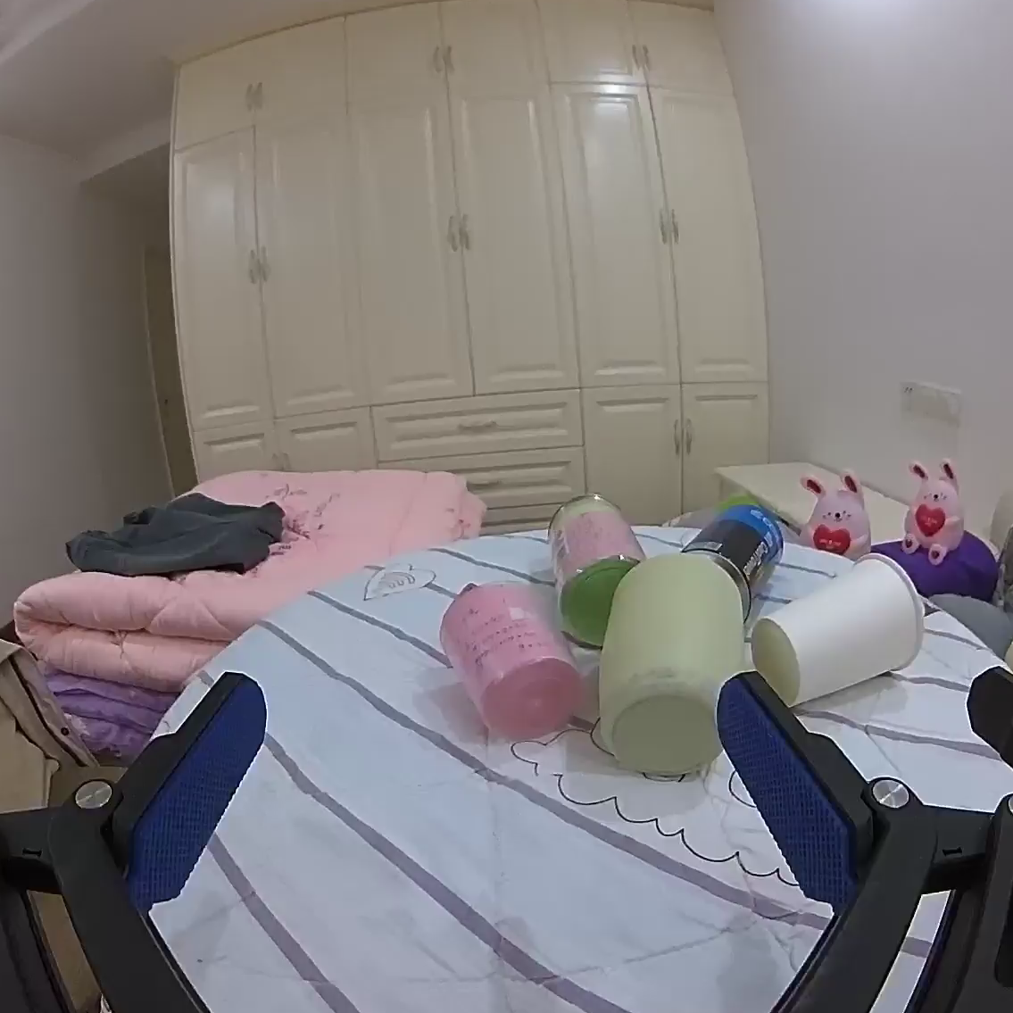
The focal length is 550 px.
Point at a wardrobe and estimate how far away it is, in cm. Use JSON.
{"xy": [467, 234], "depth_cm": 182.3}
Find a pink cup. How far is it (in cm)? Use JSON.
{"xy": [517, 669], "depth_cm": 25.4}
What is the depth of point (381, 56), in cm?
157.7
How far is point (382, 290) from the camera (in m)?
1.89
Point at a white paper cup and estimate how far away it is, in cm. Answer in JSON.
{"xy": [859, 629], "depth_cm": 23.6}
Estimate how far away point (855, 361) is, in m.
1.36
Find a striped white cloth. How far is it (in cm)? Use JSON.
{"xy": [418, 903], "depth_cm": 16.8}
